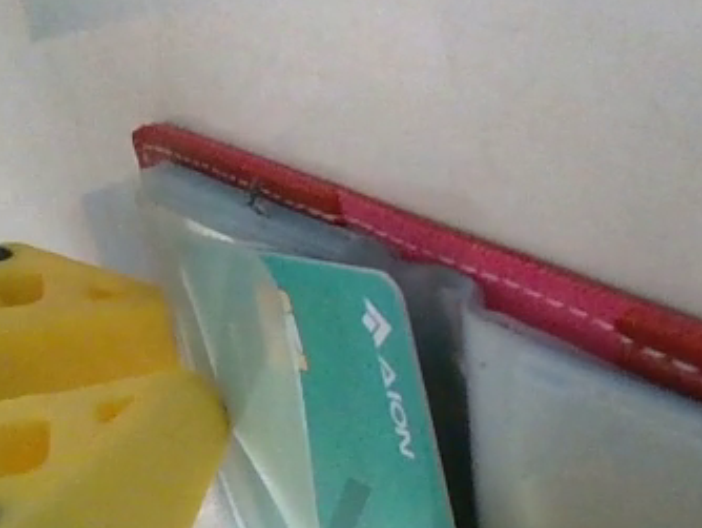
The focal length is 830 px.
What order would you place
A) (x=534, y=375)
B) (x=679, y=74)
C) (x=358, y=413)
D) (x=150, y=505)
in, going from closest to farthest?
(x=679, y=74), (x=534, y=375), (x=358, y=413), (x=150, y=505)

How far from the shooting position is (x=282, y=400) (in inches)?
4.58

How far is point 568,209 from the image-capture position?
0.072 meters

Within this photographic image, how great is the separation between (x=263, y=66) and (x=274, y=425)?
5.1 centimetres

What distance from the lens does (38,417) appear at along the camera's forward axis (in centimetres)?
12.5

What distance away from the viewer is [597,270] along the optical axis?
72 millimetres

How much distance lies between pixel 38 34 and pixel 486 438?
0.138 meters

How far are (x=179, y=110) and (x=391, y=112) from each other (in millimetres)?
56

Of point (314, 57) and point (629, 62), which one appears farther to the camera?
point (314, 57)

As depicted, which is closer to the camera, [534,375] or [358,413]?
[534,375]

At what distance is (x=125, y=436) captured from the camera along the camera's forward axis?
0.398ft

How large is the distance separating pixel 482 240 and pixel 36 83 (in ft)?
0.475

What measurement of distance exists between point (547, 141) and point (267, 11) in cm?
4.5

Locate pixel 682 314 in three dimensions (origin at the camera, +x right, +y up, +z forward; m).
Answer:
(0.027, -0.004, 0.065)

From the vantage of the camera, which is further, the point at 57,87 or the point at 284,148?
the point at 57,87

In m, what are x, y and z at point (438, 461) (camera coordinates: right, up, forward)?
(0.010, -0.022, 0.091)

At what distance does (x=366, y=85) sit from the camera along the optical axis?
9.1 centimetres

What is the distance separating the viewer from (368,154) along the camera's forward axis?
0.095 metres

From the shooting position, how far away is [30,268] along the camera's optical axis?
0.159m

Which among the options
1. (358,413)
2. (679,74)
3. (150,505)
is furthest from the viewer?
(150,505)

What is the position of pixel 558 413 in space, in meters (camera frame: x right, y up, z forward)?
(0.020, -0.014, 0.077)

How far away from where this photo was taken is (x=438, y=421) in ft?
0.313

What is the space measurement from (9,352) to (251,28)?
71 millimetres
